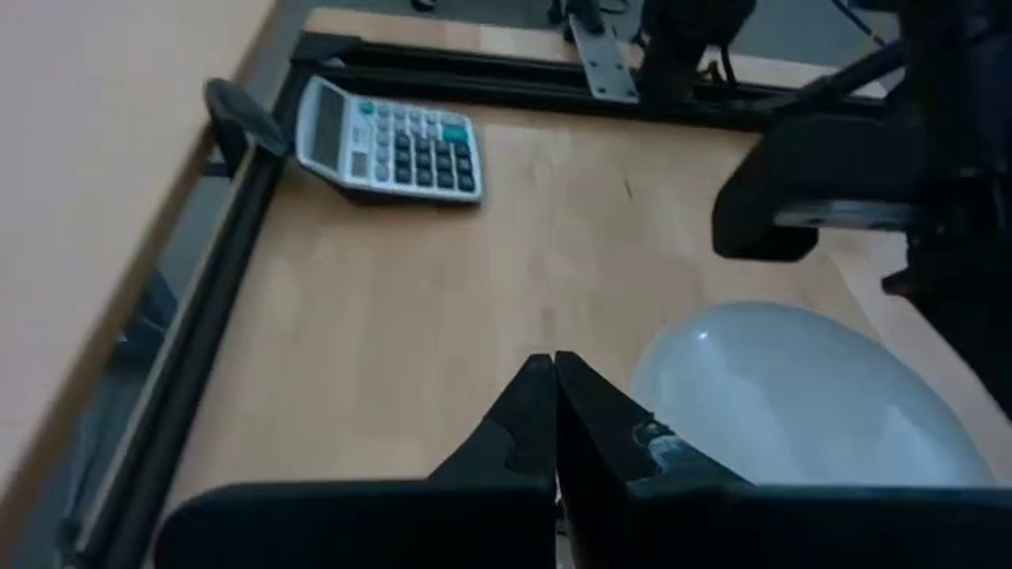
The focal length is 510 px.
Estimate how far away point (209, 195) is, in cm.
37.9
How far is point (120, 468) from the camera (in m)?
0.237
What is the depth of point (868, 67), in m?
0.513
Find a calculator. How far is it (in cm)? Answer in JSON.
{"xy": [391, 149], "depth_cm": 41.1}
